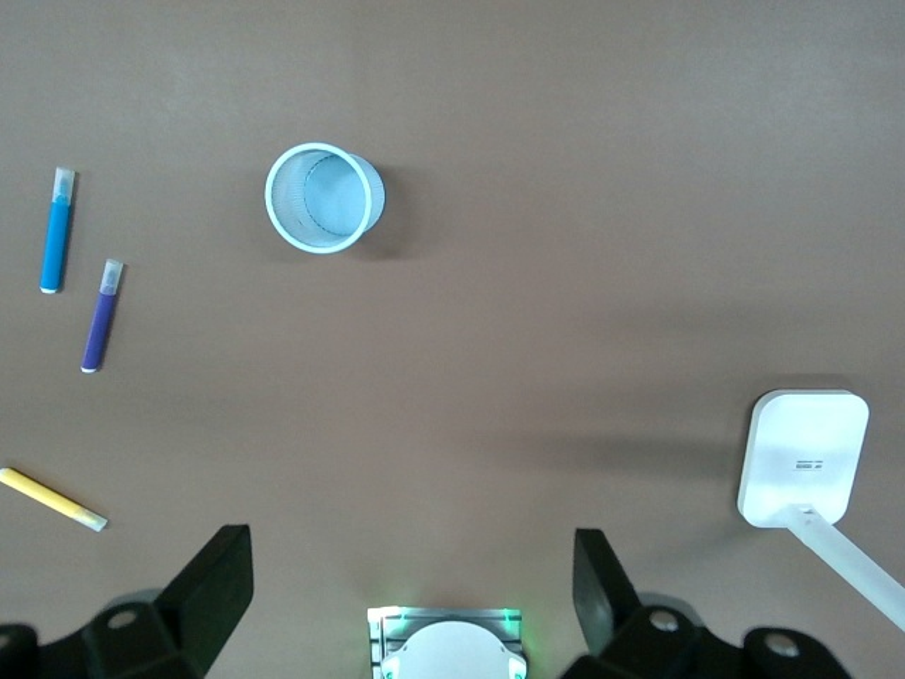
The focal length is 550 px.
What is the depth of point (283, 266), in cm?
57.5
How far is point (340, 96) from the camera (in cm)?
52.6
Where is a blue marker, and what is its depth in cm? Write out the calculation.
Position in the image: (58, 222)
Opposite edges: (49, 293), (65, 168)
Size in pixels = sqrt((65 - 49)^2 + (293 - 168)^2) = 126 px
Actual size: about 13.3 cm
Distance from the camera = focal length * actual size / size in pixels = 550 * 13.3 / 126 = 58.1 cm
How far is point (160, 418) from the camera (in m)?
0.629
